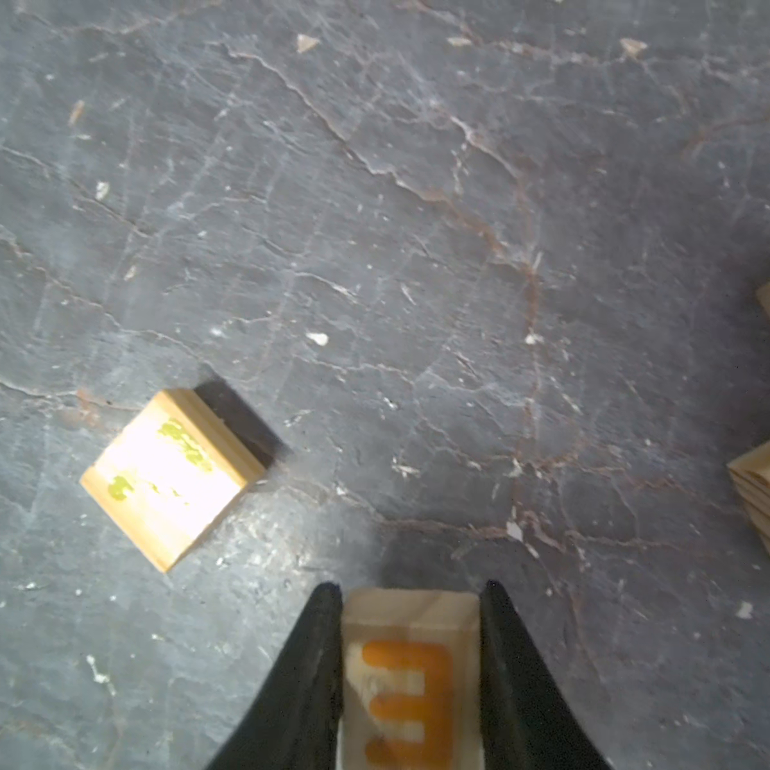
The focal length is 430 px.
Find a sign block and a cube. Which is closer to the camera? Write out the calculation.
Sign block: pixel (411, 634), depth ≈ 8.0 cm
Cube: pixel (176, 466), depth ≈ 10.3 cm
Comparison: 8.0 < 10.3
Closer: sign block
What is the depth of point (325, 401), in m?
0.12
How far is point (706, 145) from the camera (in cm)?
11.7
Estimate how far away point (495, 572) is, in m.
0.12
